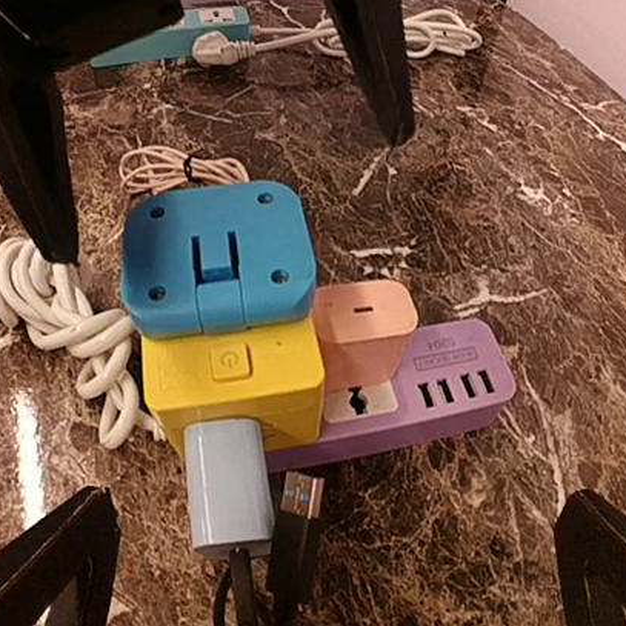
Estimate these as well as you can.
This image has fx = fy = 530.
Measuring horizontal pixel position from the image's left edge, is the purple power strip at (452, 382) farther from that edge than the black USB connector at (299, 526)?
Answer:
yes
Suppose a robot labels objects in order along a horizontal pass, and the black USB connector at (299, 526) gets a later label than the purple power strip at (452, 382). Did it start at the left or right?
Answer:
right
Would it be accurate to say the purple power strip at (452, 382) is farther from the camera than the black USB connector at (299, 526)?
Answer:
yes
